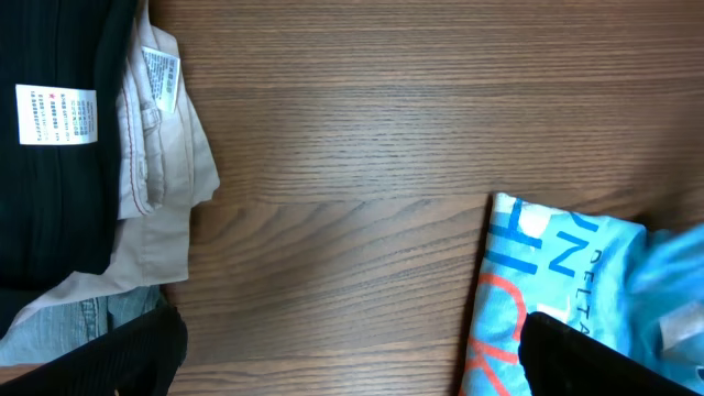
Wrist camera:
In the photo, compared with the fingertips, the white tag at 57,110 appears higher.
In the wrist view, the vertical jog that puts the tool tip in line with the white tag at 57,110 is 4 centimeters up.
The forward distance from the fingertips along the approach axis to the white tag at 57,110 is 9 centimeters.
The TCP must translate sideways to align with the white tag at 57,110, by 13 centimeters left.
